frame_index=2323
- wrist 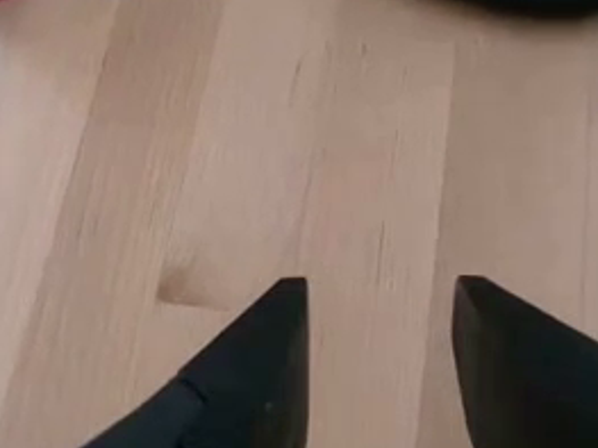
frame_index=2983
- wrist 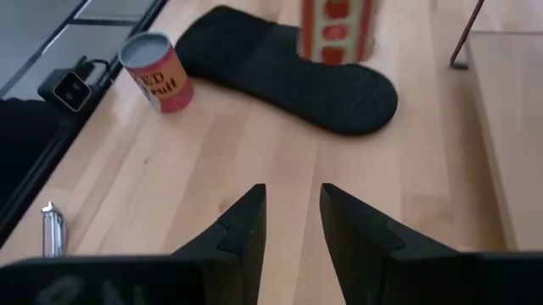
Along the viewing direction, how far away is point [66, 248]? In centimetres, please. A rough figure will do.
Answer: approx. 29 cm
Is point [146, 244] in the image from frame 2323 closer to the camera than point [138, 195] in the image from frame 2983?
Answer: yes
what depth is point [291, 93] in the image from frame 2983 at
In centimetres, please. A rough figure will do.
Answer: approx. 36 cm
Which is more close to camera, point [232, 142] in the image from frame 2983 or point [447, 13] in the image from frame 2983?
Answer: point [232, 142] in the image from frame 2983
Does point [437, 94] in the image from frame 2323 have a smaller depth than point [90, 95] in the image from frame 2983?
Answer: yes
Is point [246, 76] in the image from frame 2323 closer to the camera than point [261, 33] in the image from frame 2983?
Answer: yes
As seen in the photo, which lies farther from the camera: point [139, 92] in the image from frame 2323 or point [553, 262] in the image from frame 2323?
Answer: point [139, 92] in the image from frame 2323
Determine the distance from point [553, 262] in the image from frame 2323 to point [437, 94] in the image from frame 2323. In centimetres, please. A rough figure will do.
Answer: approx. 7 cm
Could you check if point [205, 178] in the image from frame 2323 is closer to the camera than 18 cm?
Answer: no
